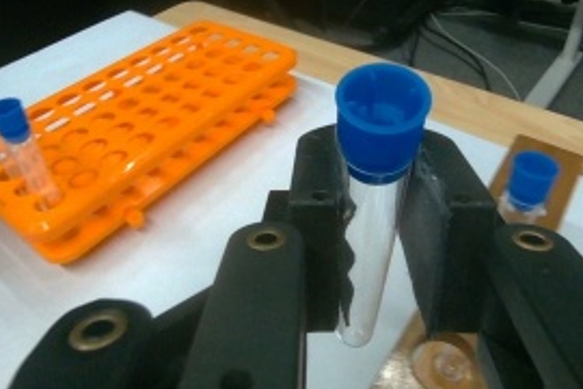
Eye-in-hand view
What is the true length of the blue cap near 381,91, not its size in pixels? Answer in inches.
0.7 inches

Ranking the blue cap near 381,91 and the blue-capped tube near 7,115 by distance from the camera, which comes out farther?
the blue-capped tube

Width across the blue cap near 381,91, please. Answer in inches.
0.5 inches

What is the depth value of the orange rack? Answer in inches.
13.0 inches

Estimate, in the real 3D scene, the distance from the blue cap near 381,91 to the blue-capped tube near 7,115. Answer in inches.
8.9 inches

